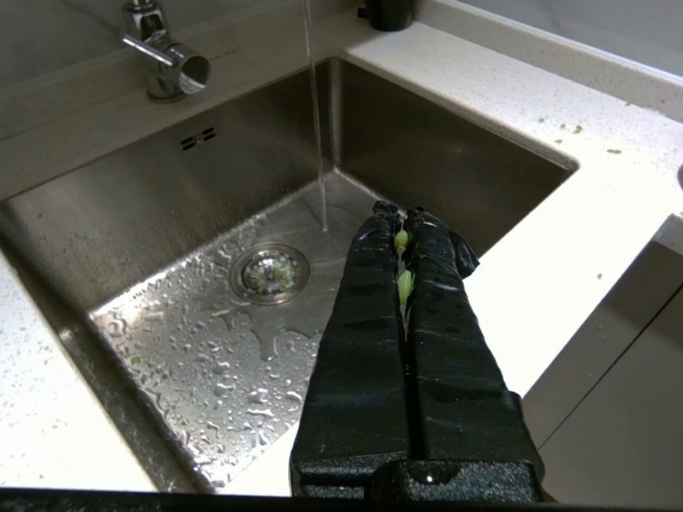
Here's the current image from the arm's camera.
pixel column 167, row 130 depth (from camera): 22.8 in.
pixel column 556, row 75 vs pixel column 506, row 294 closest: Pixel column 506, row 294.
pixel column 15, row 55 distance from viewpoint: 20.5 in.
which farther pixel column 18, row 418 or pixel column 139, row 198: Pixel column 139, row 198.
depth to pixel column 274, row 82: 25.8 in.
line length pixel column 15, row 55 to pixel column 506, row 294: 22.7 in.
